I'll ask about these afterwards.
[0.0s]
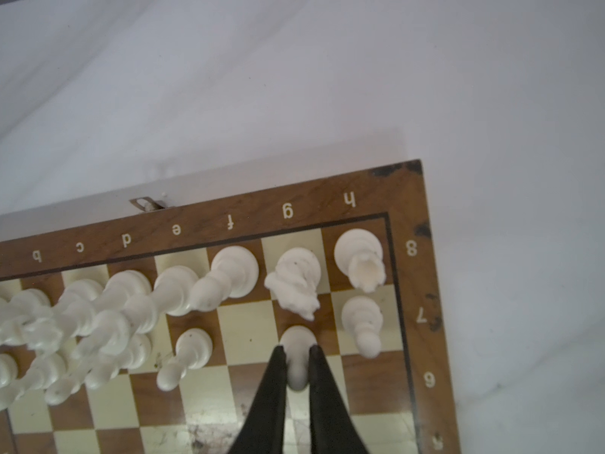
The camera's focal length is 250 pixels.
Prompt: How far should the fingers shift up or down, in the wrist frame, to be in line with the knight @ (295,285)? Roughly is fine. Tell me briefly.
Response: 33 millimeters up.

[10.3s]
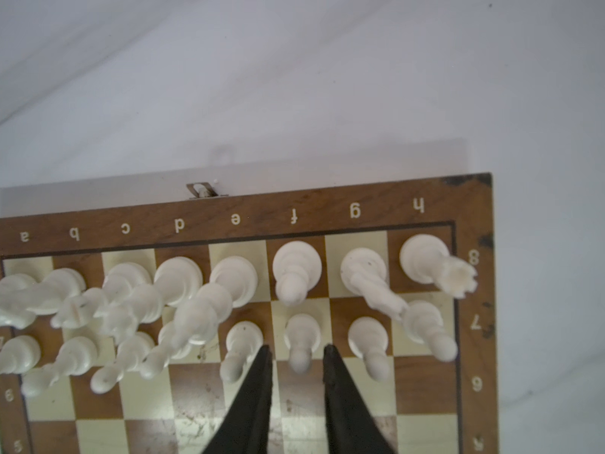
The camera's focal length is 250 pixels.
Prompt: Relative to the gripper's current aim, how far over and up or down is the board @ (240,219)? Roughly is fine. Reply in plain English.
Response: 22 millimeters to the left and 37 millimeters up in the gripper's own frame.

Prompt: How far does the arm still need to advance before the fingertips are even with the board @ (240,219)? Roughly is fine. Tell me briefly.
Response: About 35 millimeters along the axis.

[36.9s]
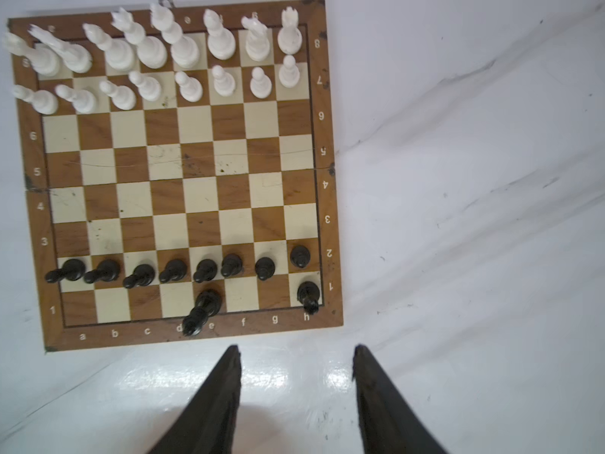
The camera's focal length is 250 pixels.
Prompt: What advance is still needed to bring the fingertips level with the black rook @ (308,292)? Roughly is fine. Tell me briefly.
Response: 86 millimeters more.

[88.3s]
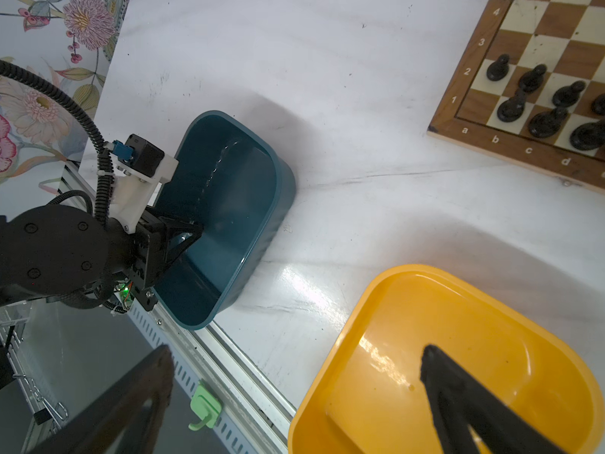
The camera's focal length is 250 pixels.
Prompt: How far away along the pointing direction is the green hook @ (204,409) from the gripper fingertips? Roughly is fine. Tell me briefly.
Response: Around 152 millimeters to go.

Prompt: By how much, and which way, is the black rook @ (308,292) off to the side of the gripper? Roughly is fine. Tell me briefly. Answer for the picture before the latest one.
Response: 12 millimeters to the right, roughly.

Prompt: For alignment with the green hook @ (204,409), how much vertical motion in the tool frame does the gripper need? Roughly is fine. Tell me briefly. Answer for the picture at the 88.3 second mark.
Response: 320 millimeters down relative to the gripper axis.

